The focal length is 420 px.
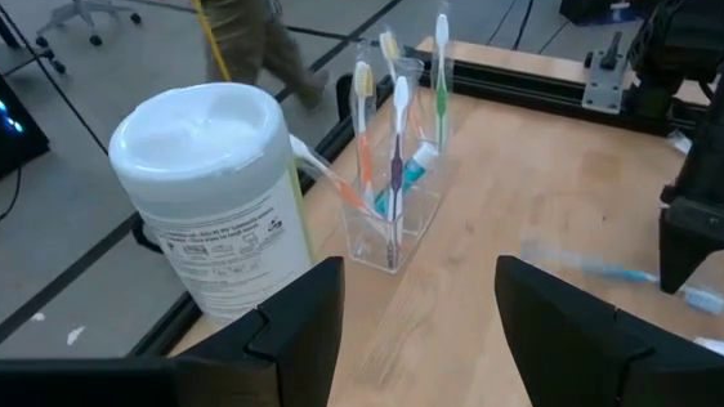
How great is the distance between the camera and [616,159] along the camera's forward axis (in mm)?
522

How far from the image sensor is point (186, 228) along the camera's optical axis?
0.828ft

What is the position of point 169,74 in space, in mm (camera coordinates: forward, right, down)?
(2589, -1182, -796)

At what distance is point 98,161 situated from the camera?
201.8 cm

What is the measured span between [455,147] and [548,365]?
505 mm

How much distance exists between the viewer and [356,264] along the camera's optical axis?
43.9 cm

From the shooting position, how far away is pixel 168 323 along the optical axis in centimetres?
38.4

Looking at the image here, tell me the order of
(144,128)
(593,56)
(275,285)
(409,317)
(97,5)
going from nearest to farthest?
(144,128), (275,285), (409,317), (593,56), (97,5)

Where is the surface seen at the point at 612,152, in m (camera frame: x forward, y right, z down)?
(0.533, 0.331, -0.067)

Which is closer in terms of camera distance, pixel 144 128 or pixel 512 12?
pixel 144 128

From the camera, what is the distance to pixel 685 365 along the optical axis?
0.177 feet

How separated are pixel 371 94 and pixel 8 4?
3998 millimetres

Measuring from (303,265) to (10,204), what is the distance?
82.98 inches

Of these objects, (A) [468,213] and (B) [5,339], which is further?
(B) [5,339]

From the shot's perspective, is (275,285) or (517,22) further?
(517,22)

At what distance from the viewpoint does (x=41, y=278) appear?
1545 mm

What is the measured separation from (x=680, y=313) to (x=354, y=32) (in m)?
2.792

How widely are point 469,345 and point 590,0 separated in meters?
2.997

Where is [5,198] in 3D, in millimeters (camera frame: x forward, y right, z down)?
(1868, -1553, -20)

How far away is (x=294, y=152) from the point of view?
1.037 ft

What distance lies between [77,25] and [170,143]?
150.96 inches

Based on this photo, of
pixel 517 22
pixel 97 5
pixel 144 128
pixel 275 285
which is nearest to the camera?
pixel 144 128

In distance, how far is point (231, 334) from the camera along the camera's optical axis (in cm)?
6.7
